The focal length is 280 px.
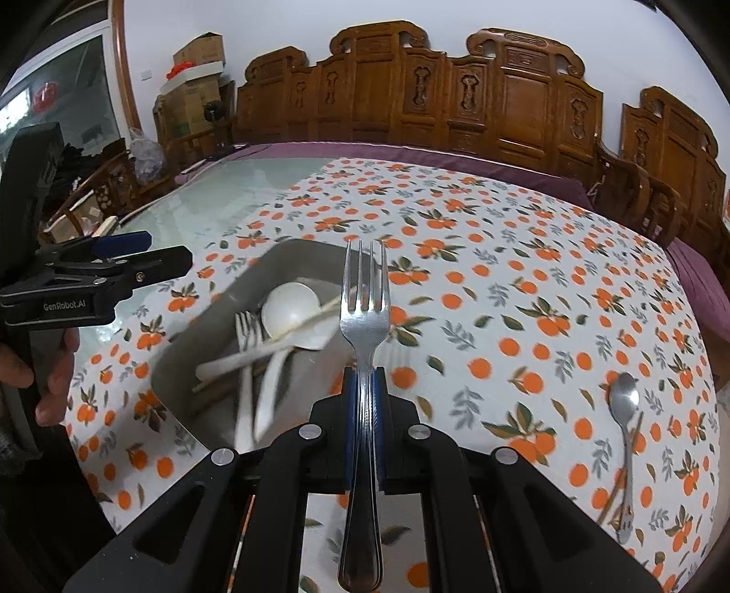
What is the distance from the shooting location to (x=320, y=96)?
1.184 metres

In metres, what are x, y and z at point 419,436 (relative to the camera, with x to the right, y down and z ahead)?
(0.017, 0.038, 0.077)

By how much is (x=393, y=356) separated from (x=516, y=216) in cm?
34.5

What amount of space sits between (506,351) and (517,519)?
8.53 inches

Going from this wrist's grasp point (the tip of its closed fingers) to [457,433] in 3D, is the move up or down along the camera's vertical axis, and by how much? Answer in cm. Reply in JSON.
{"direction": "down", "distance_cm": 5.8}

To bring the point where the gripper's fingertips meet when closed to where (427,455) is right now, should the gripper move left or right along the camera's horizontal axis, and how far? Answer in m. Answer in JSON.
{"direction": "right", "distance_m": 0.017}

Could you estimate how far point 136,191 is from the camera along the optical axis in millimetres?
1150

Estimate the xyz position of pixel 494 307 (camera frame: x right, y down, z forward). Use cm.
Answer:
(13.8, 0.0, 27.3)

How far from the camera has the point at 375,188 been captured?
49.7 cm

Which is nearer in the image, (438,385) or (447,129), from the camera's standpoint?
(438,385)

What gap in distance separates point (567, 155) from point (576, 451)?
1.172m

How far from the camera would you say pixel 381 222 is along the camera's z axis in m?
0.402

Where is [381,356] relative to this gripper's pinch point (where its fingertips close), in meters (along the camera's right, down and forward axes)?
(0.015, 0.006, 0.115)

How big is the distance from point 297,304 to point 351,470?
0.205 metres

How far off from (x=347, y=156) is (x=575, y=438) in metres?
1.163

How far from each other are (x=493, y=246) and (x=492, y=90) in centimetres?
101.5

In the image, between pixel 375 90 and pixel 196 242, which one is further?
pixel 375 90

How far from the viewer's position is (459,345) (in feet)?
0.804

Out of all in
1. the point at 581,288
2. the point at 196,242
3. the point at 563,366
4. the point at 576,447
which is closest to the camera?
the point at 576,447

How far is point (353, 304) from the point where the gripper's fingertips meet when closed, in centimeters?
4.5

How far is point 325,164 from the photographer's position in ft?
2.068

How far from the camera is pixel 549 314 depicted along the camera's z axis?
259 millimetres

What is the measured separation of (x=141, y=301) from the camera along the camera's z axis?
33.3 centimetres

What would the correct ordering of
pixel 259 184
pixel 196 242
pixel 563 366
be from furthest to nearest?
pixel 259 184, pixel 196 242, pixel 563 366

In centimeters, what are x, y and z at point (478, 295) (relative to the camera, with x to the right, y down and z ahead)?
(12.5, -1.4, 28.7)

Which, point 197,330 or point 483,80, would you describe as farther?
point 483,80

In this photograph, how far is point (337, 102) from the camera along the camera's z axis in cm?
116.4
